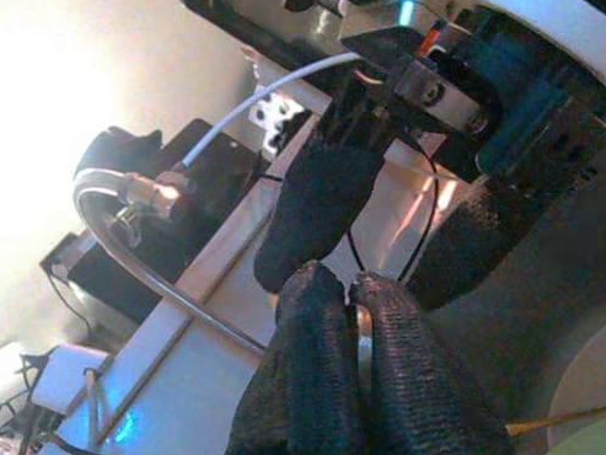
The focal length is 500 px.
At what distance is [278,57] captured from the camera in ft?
1.948

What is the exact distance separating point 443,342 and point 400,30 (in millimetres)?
101

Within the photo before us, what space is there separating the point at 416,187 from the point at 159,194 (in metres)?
0.446

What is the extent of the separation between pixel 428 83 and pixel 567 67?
3.2cm

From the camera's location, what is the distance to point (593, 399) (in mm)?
412

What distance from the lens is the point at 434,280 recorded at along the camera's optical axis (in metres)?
0.170

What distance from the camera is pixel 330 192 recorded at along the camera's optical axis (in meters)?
0.177

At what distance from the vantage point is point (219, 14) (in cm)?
60.5

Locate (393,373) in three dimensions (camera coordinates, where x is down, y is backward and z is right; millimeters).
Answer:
(20, -66, 12)

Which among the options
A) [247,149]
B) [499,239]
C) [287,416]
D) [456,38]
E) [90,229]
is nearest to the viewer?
[287,416]

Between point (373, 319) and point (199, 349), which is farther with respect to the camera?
point (199, 349)

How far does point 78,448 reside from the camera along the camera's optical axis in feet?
1.403

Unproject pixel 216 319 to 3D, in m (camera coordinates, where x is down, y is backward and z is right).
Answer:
(0.100, -0.533, -0.093)

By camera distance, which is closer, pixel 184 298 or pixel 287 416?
pixel 287 416

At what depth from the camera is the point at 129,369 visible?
20.44 inches

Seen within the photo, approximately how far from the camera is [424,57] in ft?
0.428

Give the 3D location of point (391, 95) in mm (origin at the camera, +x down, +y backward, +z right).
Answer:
(-36, -137, 24)

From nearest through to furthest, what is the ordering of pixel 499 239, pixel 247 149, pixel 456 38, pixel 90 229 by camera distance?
pixel 456 38
pixel 499 239
pixel 90 229
pixel 247 149

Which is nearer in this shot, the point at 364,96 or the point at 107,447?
the point at 364,96

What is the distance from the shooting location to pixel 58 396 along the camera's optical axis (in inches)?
18.70

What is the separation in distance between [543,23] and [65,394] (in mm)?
509

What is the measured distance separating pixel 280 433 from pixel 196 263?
21.55 inches
